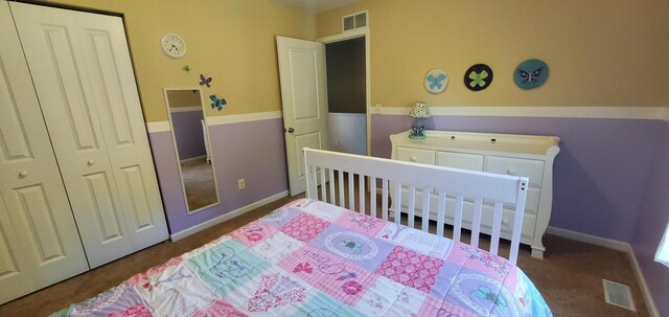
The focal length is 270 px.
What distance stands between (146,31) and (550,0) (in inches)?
120

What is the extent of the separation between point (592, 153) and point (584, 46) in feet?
2.57

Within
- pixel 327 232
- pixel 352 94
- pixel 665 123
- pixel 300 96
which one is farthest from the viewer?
pixel 352 94

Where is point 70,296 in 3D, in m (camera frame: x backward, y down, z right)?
(-1.81, 0.92, -1.77)

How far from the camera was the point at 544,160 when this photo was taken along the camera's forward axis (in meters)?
1.86

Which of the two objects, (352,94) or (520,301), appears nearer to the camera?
(520,301)

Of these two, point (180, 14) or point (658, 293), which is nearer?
point (658, 293)

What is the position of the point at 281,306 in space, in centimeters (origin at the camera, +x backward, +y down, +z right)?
(-91, 50, -18)

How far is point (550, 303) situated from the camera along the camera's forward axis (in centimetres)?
160

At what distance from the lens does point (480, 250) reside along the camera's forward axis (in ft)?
3.77

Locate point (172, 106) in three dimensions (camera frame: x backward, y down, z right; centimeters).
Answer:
(-229, -44, -137)

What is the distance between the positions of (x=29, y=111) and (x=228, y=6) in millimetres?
1681

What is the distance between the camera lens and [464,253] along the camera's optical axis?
1140mm

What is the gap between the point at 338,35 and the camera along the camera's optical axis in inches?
124

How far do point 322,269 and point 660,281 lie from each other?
6.05 feet

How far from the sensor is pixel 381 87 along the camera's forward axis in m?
3.00

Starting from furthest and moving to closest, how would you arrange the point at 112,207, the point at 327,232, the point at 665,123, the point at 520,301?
1. the point at 112,207
2. the point at 665,123
3. the point at 327,232
4. the point at 520,301

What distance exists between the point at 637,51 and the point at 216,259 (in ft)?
9.33

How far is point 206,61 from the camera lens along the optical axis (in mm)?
2438

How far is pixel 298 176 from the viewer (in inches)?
134

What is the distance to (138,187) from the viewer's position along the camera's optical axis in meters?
2.20

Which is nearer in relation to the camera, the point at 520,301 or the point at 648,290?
the point at 520,301

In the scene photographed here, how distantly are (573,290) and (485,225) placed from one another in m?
0.64
